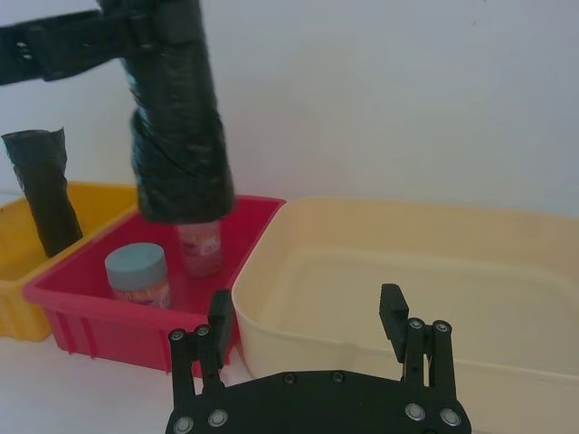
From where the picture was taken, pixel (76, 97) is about 0.539 m away.
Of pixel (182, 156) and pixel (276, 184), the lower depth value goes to pixel (182, 156).
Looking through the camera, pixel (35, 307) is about 0.319 m away.
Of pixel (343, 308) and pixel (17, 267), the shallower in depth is pixel (343, 308).
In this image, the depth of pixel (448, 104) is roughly 0.419 m.
